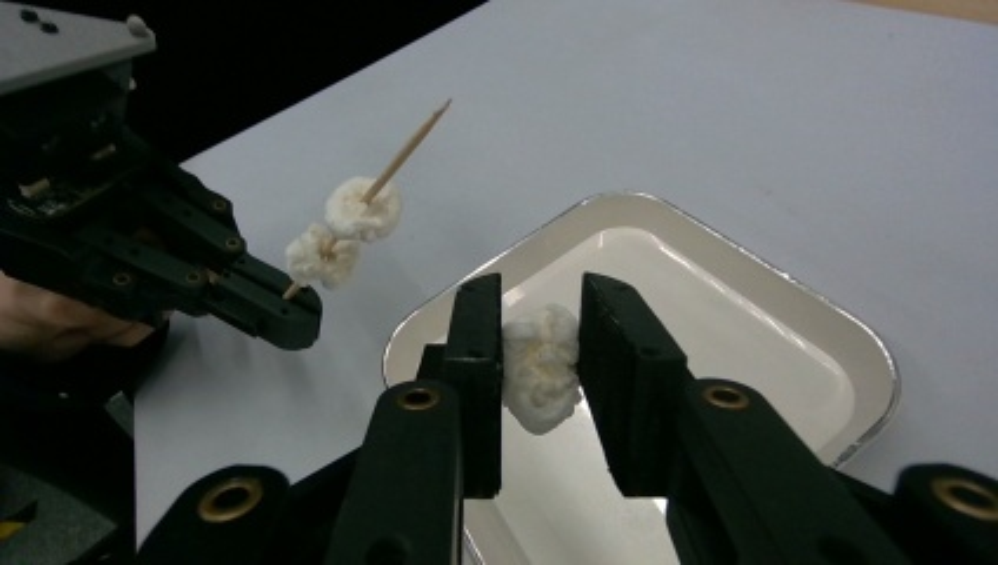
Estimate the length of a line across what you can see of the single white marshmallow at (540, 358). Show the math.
Physical span ~ 2.4 cm
Edges: (539, 305), (543, 434)
Apparent span = sqrt((543 - 539)**2 + (434 - 305)**2) = 129 px
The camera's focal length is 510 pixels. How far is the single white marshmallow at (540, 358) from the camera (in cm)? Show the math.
Depth = focal length * physical span / apparent span = 510 * 2.4 / 129 = 9.5 cm
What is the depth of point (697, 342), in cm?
20.4
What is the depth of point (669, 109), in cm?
31.7
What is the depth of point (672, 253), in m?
0.24
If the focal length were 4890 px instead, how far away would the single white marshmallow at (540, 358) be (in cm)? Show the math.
Depth = focal length * physical span / apparent span = 4890 * 2.4 / 129 = 91.0 cm
